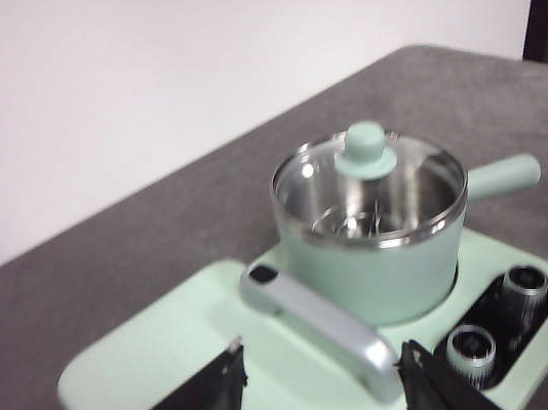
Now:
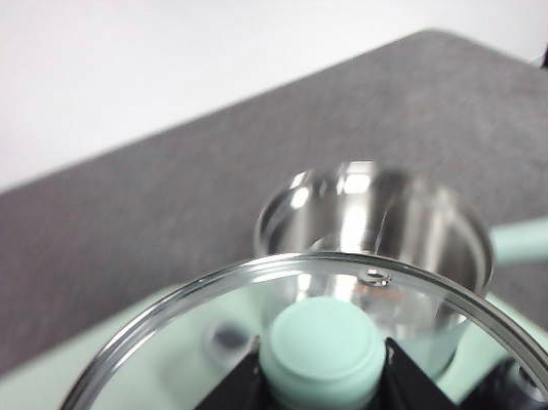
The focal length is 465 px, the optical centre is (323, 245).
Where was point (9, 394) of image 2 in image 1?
[100, 350]
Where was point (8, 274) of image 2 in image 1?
[77, 291]
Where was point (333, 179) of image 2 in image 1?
[330, 157]
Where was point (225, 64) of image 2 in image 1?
[230, 101]
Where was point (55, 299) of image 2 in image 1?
[119, 304]
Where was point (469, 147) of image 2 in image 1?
[453, 133]
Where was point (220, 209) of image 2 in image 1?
[243, 216]
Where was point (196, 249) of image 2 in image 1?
[228, 249]
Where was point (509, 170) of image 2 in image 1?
[492, 145]
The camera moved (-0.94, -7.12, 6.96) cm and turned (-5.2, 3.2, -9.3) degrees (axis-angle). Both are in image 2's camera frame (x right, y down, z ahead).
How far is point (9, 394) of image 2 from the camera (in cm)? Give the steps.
Same point in image 1: (100, 350)
Lens distortion: small
With the camera's turn undone = (100, 350) rotated by (5.2, -3.2, 9.3) degrees = (59, 269)
Shift in y = 269 - 394 = -125 px
Pixels from centre = 269 - 245 = 24 px
Depth = (focal length × move down - pixels from centre × move ahead) / shift = (465 × (-7.12) - 24 × 6.96) / (-125) = (-3310.8 - 167.04) / (-125) = -3477.84 / (-125) = 27.8 cm
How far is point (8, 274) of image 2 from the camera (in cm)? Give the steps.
Same point in image 1: (77, 291)
Lens distortion: small
With the camera's turn undone = (77, 291) rotated by (5.2, -3.2, 9.3) degrees = (42, 206)
Shift in y = 206 - 274 = -68 px
Pixels from centre = 206 - 245 = -39 px
Depth = (focal length × move down - pixels from centre × move ahead) / shift = (465 × (-7.12) - (-39) × 6.96) / (-68) = (-3310.8 - (-271.44)) / (-68) = -3039.36 / (-68) = 44.7 cm
